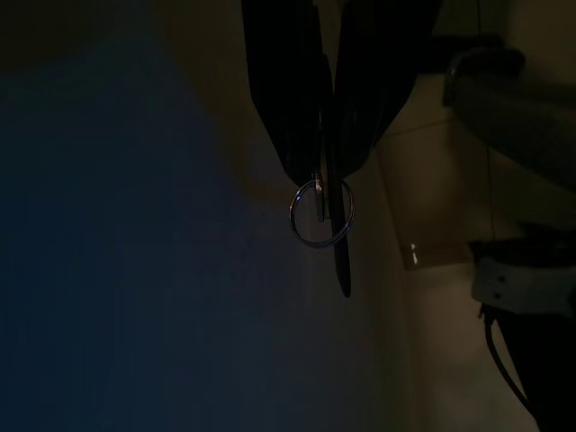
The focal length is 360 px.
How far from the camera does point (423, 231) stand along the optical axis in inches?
32.74
